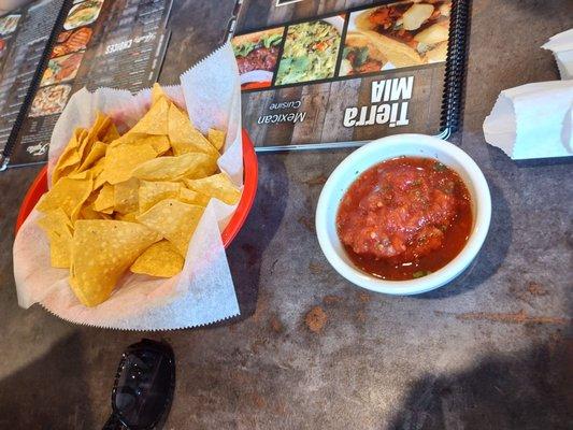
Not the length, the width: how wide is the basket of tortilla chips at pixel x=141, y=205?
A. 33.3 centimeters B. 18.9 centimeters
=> B.
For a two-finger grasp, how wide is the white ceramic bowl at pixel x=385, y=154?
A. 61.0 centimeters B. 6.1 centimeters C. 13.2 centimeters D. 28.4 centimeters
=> C.
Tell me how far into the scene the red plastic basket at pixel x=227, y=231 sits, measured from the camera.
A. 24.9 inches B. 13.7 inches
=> A.
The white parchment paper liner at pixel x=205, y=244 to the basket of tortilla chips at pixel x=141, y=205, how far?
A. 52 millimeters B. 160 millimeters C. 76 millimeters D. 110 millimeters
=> C.
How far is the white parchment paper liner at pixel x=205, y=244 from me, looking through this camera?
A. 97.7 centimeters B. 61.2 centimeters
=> B.
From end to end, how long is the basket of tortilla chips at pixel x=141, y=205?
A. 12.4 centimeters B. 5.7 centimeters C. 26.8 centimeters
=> C.
